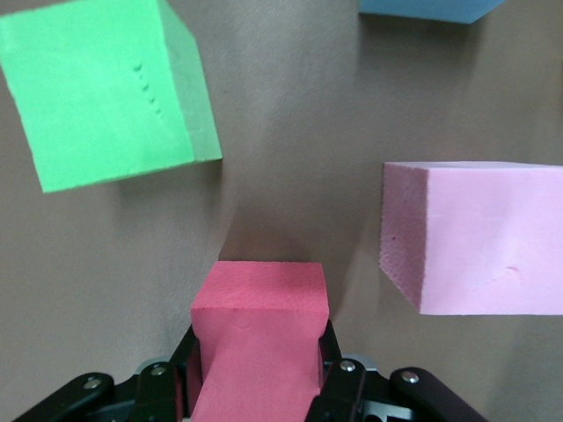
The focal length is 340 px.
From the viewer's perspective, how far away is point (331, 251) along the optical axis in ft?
0.635

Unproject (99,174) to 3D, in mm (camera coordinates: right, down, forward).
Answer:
(-68, -14, 126)

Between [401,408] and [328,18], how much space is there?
171 millimetres

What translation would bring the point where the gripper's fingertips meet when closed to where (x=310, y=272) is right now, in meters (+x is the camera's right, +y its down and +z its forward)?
(0.024, -0.029, 0.010)

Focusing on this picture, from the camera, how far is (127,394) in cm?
10.9

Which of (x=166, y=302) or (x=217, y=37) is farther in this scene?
(x=166, y=302)

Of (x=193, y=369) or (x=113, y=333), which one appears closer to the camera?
(x=193, y=369)

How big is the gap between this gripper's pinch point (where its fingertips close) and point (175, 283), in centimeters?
6.4

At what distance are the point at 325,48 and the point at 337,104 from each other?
0.028 metres

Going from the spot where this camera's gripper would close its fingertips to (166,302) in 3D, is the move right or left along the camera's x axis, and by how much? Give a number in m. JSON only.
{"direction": "left", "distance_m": 0.058}

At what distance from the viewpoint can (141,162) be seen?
0.411 ft

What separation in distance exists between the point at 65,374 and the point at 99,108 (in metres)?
0.175

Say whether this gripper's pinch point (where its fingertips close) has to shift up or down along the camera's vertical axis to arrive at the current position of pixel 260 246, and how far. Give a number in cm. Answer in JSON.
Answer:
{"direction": "up", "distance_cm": 4.0}

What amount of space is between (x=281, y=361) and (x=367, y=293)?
0.079 m

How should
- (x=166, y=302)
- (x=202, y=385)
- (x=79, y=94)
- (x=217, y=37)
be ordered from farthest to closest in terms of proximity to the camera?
(x=166, y=302), (x=217, y=37), (x=202, y=385), (x=79, y=94)

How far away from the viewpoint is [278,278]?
0.165m

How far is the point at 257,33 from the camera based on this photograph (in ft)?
0.561

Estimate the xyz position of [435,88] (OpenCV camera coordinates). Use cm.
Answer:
(7.9, -6.5, 17.7)

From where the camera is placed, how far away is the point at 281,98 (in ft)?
0.581

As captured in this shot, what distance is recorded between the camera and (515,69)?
0.175 metres

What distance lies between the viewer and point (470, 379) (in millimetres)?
211

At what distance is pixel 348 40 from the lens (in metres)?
0.172

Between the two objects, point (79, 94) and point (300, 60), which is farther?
point (300, 60)

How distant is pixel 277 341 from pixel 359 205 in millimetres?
88

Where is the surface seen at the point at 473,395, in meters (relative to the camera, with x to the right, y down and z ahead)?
(0.120, 0.116, 0.213)

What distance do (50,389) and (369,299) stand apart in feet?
0.668

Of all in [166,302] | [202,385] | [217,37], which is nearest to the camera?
[202,385]
